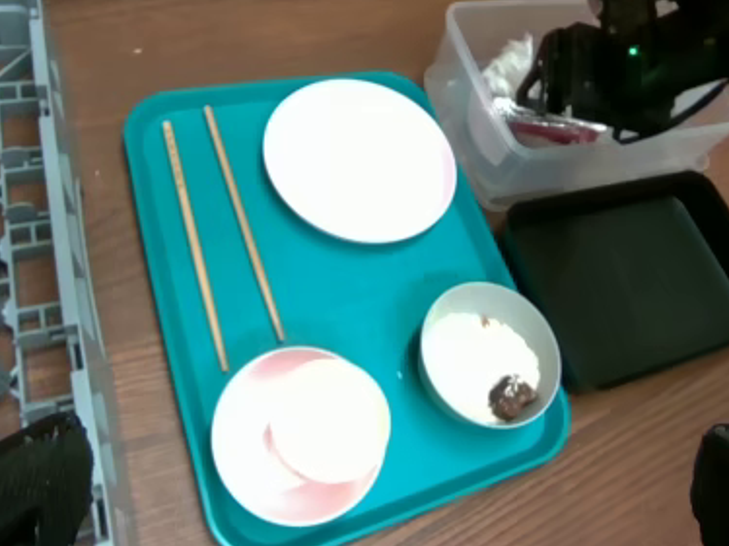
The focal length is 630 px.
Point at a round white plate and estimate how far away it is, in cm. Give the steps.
Pixel: (360, 164)
Opposite edges: (271, 116), (448, 205)
Size in the image = sqrt((448 - 271)^2 + (205 - 116)^2) = 198 px
Physical size: about 18.7 cm
Depth = focal length * physical size / size in the image = 630 * 18.7 / 198 = 59.5 cm
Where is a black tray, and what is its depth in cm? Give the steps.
Pixel: (640, 273)
Opposite edges: (614, 186), (675, 364)
Size in the image = sqrt((675 - 614)^2 + (364 - 186)^2) = 188 px
Physical size: about 18.7 cm
Depth = focal length * physical size / size in the image = 630 * 18.7 / 188 = 62.7 cm
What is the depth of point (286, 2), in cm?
70.5
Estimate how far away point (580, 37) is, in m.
0.484
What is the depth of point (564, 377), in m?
0.547
